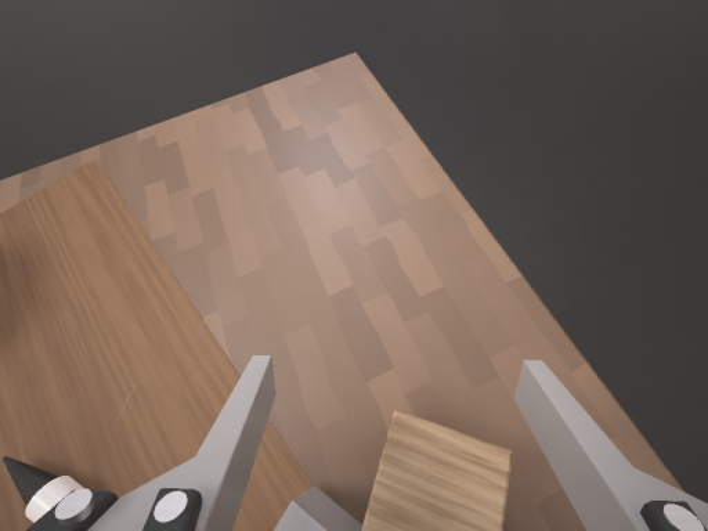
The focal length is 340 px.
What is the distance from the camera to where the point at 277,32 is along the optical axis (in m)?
1.541

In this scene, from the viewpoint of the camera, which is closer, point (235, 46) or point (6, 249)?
point (6, 249)

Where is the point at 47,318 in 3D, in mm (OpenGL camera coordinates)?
(-168, -29, -186)

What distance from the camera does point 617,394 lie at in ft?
2.476

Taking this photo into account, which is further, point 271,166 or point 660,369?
point 660,369

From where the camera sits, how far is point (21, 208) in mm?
226

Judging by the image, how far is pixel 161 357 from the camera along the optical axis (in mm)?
169

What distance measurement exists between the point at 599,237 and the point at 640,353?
316 mm

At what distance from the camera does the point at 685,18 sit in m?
1.301

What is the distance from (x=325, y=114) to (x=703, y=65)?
1.662 metres

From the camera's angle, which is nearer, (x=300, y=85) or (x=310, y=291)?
(x=310, y=291)

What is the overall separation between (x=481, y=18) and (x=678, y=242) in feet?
3.813

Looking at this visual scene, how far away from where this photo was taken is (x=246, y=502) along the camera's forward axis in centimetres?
13.8

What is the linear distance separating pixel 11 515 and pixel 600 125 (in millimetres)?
1467

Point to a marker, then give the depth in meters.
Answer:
(39, 487), 0.136 meters

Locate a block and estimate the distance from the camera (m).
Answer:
[437,480], 0.103 m

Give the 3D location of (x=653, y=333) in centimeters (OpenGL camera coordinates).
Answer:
(71.0, -16.2, -80.4)

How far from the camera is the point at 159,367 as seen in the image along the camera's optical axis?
167 mm

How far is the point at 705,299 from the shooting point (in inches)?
32.58
